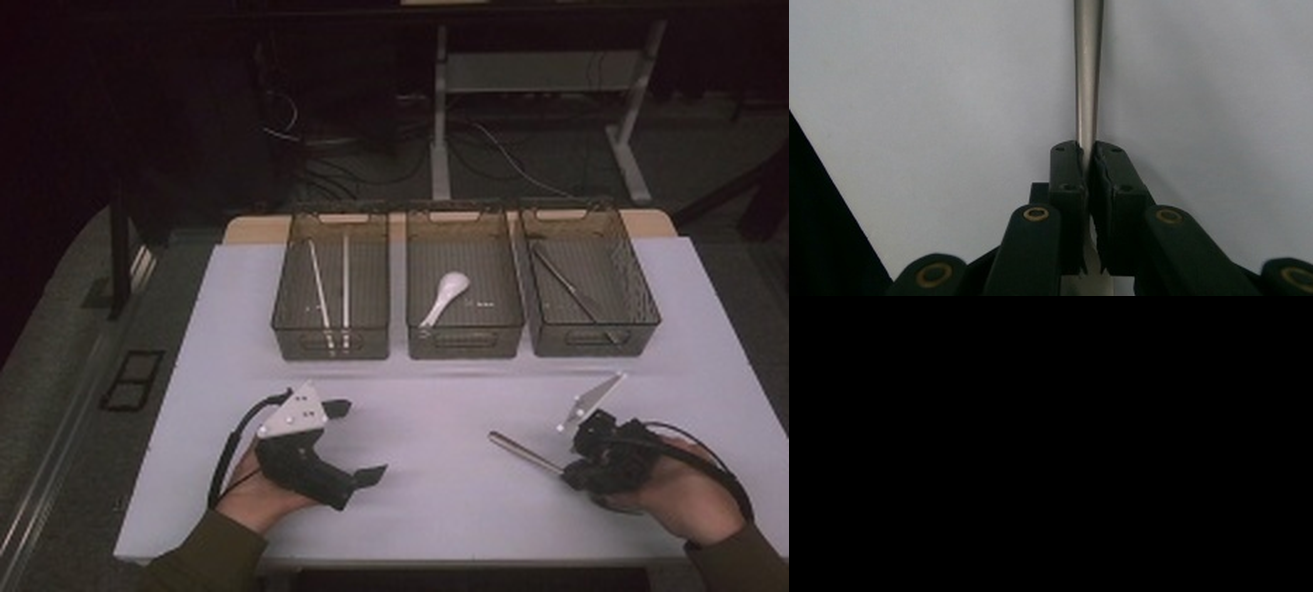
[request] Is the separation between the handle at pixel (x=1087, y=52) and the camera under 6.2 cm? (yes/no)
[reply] no
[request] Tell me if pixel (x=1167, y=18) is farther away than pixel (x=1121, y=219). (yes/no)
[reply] yes
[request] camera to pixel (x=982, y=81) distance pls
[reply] 12.1 cm
